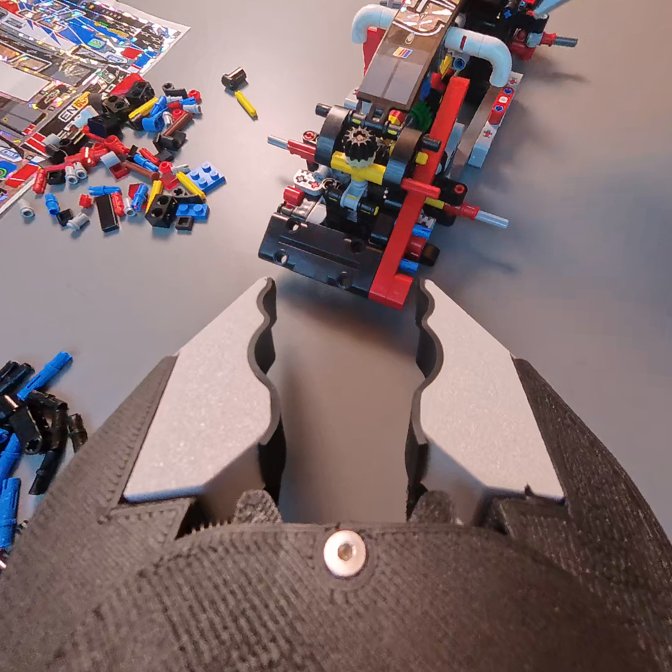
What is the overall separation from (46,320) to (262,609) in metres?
0.188

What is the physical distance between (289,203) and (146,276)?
0.084 metres

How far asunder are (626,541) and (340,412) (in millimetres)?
108

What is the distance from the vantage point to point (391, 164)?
0.132 meters

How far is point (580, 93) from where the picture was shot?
0.700 ft

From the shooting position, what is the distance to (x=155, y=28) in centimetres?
25.1

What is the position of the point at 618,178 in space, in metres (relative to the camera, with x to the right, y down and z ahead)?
(0.163, -0.091, 0.189)

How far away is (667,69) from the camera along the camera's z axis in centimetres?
21.7

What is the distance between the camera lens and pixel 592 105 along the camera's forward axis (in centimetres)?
20.9

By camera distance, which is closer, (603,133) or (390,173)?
(390,173)

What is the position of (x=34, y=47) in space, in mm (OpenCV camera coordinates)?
(-211, -203, 240)

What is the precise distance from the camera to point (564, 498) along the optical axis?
6.2 cm

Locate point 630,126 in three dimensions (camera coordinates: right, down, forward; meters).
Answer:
(0.183, -0.131, 0.202)

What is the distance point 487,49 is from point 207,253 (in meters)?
0.159

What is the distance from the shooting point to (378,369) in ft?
0.525

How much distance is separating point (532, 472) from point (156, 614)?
0.063 m

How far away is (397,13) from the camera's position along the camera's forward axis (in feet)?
0.455

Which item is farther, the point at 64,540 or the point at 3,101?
the point at 3,101

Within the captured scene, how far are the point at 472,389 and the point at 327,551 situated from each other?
4.9cm

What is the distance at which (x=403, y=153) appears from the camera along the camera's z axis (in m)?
0.130

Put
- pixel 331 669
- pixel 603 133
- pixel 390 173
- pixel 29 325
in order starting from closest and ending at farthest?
pixel 331 669, pixel 390 173, pixel 29 325, pixel 603 133

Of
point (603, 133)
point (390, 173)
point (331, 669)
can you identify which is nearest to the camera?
point (331, 669)
